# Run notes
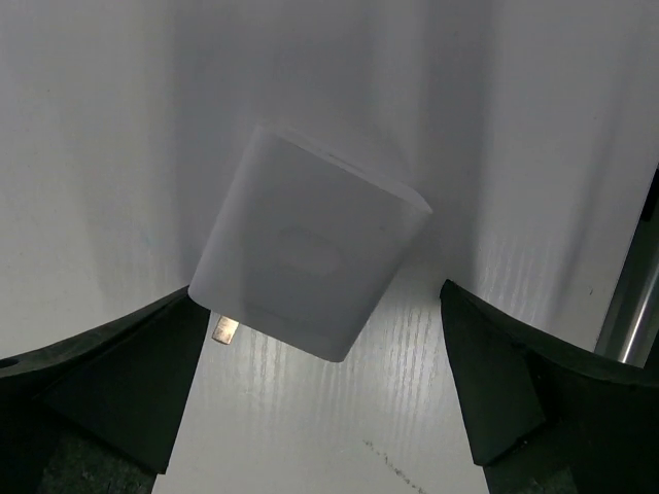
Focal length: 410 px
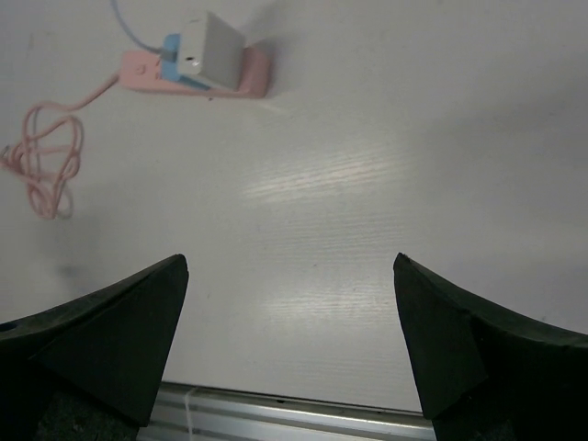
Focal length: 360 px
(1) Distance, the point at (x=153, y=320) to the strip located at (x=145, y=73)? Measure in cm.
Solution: 38.2 cm
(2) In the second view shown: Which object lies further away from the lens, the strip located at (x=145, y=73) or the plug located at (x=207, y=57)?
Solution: the strip
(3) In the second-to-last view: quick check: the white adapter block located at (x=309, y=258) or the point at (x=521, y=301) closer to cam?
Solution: the white adapter block located at (x=309, y=258)
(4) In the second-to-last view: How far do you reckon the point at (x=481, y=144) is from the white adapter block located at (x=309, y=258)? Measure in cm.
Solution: 6.8 cm
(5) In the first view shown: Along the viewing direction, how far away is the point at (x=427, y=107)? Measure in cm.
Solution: 12.8 cm
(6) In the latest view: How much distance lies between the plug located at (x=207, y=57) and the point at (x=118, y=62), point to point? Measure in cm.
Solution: 24.1 cm
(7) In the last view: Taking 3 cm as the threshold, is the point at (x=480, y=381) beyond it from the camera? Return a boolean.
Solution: true
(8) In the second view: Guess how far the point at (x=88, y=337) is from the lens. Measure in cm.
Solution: 8.3 cm
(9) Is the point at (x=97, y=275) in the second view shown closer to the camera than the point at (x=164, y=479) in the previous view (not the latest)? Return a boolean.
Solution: false
